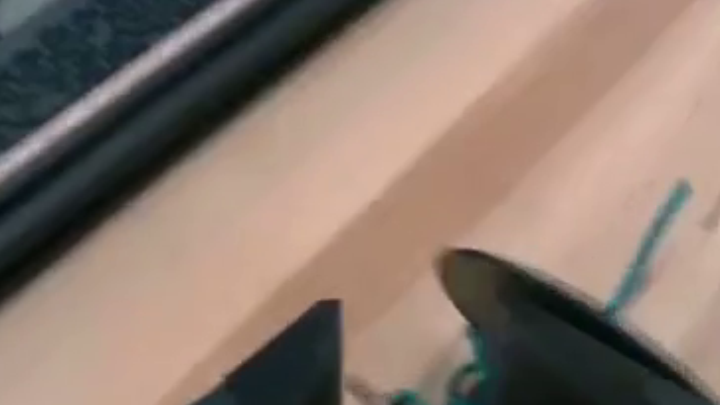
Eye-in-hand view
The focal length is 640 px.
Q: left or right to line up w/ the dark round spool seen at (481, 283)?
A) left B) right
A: B
